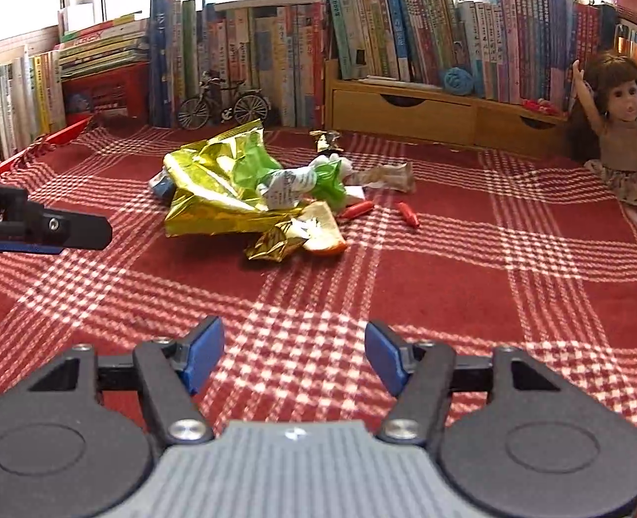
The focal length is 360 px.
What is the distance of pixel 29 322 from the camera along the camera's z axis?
22.8 cm

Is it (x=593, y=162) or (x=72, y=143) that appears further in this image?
(x=72, y=143)

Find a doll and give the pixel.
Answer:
(623, 132)

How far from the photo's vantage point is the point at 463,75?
0.51 m

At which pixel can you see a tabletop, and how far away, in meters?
(475, 276), 0.294 meters

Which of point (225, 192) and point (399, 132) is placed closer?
point (225, 192)

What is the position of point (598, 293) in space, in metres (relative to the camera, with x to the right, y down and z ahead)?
(0.260, 0.037, 0.269)

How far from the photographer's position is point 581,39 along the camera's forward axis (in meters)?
0.44

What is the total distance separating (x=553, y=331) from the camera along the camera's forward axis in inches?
9.34

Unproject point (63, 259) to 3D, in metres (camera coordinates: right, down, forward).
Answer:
(-0.243, 0.005, 0.293)

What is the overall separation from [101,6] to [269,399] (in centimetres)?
112.0

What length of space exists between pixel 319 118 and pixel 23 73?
0.61m

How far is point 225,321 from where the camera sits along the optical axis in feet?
0.82

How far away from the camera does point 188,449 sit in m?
0.05

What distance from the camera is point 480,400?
0.19 m

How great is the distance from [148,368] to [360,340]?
178 mm

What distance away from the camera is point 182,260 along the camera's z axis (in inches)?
11.91

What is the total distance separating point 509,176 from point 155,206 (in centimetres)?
46.8

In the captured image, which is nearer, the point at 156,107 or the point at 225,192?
the point at 225,192
